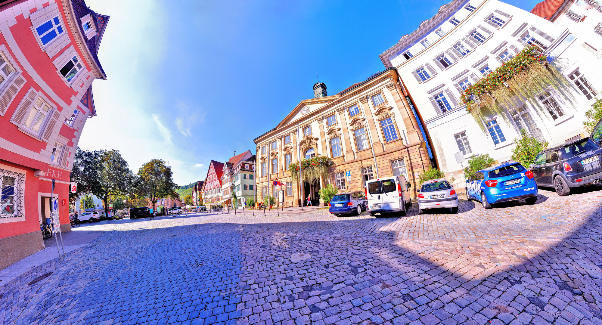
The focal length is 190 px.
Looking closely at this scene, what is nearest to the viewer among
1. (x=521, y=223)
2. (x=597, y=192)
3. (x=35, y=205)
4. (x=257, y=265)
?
(x=257, y=265)

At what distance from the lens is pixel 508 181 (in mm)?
6871

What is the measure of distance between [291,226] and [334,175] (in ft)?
44.9

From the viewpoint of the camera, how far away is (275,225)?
1009cm

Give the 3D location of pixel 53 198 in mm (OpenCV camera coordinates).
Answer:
(-8574, 1246, 6418)

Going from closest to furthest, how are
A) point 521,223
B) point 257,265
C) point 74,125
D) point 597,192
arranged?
point 257,265, point 521,223, point 597,192, point 74,125

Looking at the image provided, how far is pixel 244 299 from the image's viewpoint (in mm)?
2746

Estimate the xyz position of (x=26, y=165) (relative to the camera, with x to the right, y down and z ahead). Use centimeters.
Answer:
(-1076, 11, 725)

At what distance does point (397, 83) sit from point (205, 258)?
74.0 ft

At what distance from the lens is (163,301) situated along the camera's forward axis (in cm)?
291

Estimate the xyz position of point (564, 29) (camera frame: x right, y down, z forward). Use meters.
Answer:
(17.06, -8.65, 12.01)

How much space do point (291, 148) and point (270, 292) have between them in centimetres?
2455

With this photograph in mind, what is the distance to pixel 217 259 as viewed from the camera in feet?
15.7

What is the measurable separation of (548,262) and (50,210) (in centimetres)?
2259

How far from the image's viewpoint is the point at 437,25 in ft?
61.6

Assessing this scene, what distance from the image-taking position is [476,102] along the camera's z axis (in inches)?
550

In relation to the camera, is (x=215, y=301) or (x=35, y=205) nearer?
(x=215, y=301)

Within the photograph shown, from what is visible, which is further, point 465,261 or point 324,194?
point 324,194

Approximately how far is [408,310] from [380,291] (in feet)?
1.54

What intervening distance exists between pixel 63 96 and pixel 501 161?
2668 cm

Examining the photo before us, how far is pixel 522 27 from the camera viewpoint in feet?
46.2

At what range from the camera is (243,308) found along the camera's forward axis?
2514 mm

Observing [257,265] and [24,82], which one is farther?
[24,82]
